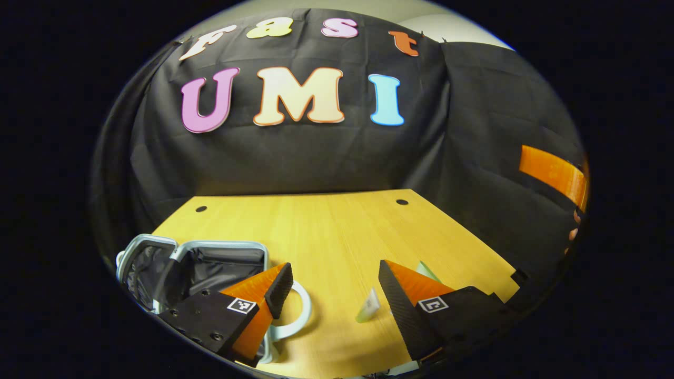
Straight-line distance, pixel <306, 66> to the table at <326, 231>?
67.4 cm.
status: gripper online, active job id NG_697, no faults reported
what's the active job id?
the active job id is NG_697.
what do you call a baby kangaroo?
a joey
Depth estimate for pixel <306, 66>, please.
46.0 cm.
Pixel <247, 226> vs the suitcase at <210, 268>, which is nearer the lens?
The suitcase at <210, 268>.
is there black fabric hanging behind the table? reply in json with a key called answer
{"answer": "yes"}
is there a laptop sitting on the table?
no, there isn't one
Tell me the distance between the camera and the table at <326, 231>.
46.2 cm.
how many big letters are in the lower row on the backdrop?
there are three letters in the lower row.
